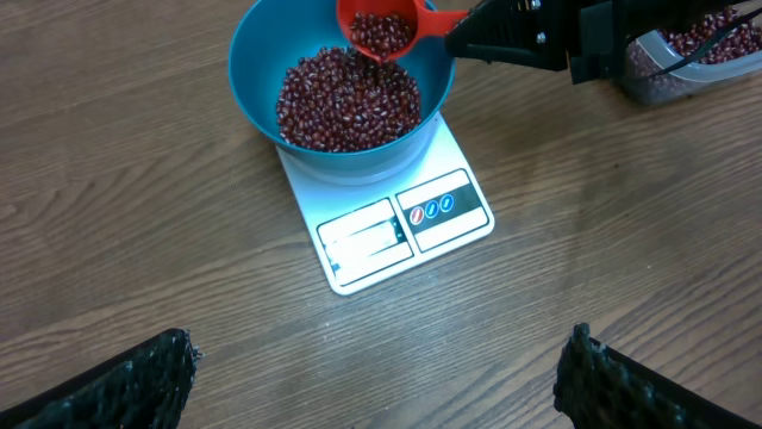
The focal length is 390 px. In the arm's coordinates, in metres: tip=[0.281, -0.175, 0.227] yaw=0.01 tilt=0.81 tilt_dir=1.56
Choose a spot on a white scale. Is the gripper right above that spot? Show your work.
White scale: at (405, 227)
Going straight down, the gripper lands at: (371, 357)
Gap right in the image: about 0.026 m
Gap up in the image: about 0.105 m
Image right, in the arm's axes = (cos(yaw), sin(yaw)) = (cos(0.01), sin(0.01)) = (1.000, 0.010)
Image up, in the arm's axes = (-sin(yaw), cos(yaw)) = (-0.010, 1.000)
Move = gap right * image right + gap up * image up = 0.026 * (1.000, 0.010) + 0.105 * (-0.010, 1.000) = (0.025, 0.105) m
Goal = tip + move = (0.281, -0.175) + (0.025, 0.105) = (0.306, -0.070) m
Distance to move = sqrt(0.025^2 + 0.105^2) = 0.108 m
Lined up (within 0.02 m)? 0.108 >= 0.02, so no
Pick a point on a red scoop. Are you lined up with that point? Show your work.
Red scoop: at (380, 28)
Going straight down, the gripper lands at: (371, 357)
Gap right in the image: about 0.001 m
Gap up in the image: about 0.243 m
Image right, in the arm's axes = (cos(yaw), sin(yaw)) = (cos(0.01), sin(0.01)) = (1.000, 0.010)
Image up, in the arm's axes = (-sin(yaw), cos(yaw)) = (-0.010, 1.000)
Move = gap right * image right + gap up * image up = 0.001 * (1.000, 0.010) + 0.243 * (-0.010, 1.000) = (-0.001, 0.243) m
Goal = tip + move = (0.281, -0.175) + (-0.001, 0.243) = (0.280, 0.068) m
Distance to move = sqrt((-0.001)^2 + 0.243^2) = 0.243 m
Lined up (within 0.02 m)? 0.243 >= 0.02, so no
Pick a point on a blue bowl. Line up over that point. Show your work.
Blue bowl: at (257, 48)
Going straight down, the gripper lands at: (371, 357)
Gap right in the image: about -0.096 m
Gap up in the image: about 0.229 m
Image right, in the arm's axes = (cos(yaw), sin(yaw)) = (cos(0.01), sin(0.01)) = (1.000, 0.010)
Image up, in the arm's axes = (-sin(yaw), cos(yaw)) = (-0.010, 1.000)
Move = gap right * image right + gap up * image up = -0.096 * (1.000, 0.010) + 0.229 * (-0.010, 1.000) = (-0.098, 0.228) m
Goal = tip + move = (0.281, -0.175) + (-0.098, 0.228) = (0.183, 0.053) m
Distance to move = sqrt((-0.098)^2 + 0.228^2) = 0.248 m
Lined up before the move (within 0.02 m)? 0.248 >= 0.02, so no
